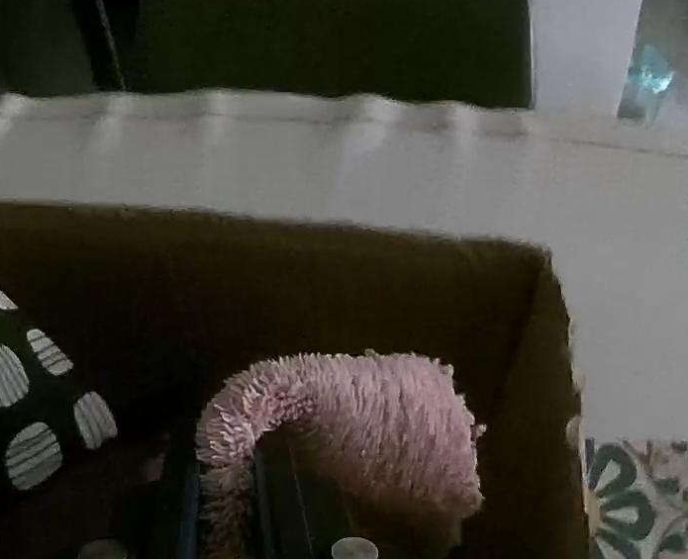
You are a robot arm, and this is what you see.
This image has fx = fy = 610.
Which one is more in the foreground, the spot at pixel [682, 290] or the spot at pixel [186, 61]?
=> The nearer one is the spot at pixel [682, 290].
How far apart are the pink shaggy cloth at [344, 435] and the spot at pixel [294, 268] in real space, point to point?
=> Straight line: 0.081 m.
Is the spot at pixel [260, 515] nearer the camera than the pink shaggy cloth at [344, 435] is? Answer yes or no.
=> yes
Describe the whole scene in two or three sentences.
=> A dark gripper at the bottom of the view holds a pink, shaggy piece of material over an open brown box. Dark fabric with a pale pattern lies at the left, and a white surface surrounds the box's far and right sides. A green floral pattern shows at the lower right, and the background behind the white surface is mostly dark.
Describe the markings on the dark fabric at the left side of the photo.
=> white rounded shapes with dark stripes
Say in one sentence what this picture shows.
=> A gripper is holding a fluffy pink item in an open brown box, with a patterned dark fabric to the left.
